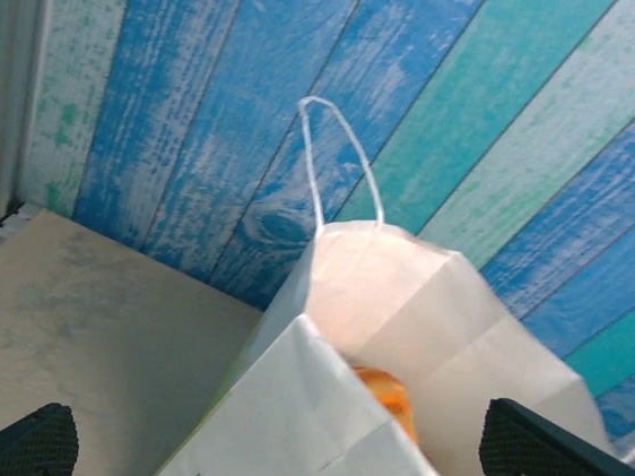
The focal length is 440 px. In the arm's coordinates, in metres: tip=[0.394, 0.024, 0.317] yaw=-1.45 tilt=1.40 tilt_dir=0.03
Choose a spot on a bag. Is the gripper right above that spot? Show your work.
Bag: pixel (299, 458)
Going straight down, the gripper lands: below the picture
Gap right in the picture ≈ 0.057 m
Gap up in the picture ≈ 0.052 m
Picture right, in the arm's axes = (cos(yaw), sin(yaw)) = (cos(-1.45), sin(-1.45)) = (0.121, -0.993)
Picture up, in the arm's axes = (-sin(yaw), cos(yaw)) = (0.993, 0.121)
Move = gap right · picture right + gap up · picture up = 0.057 · (0.121, -0.993) + 0.052 · (0.993, 0.121) = (0.059, -0.050) m
Goal = tip + move = (0.394, 0.024) + (0.059, -0.050) = (0.453, -0.026) m
Distance to move = √(0.059² + (-0.050)²) = 0.077 m
Lined up (within 0.02 m)? 0.077 ≥ 0.02, so no
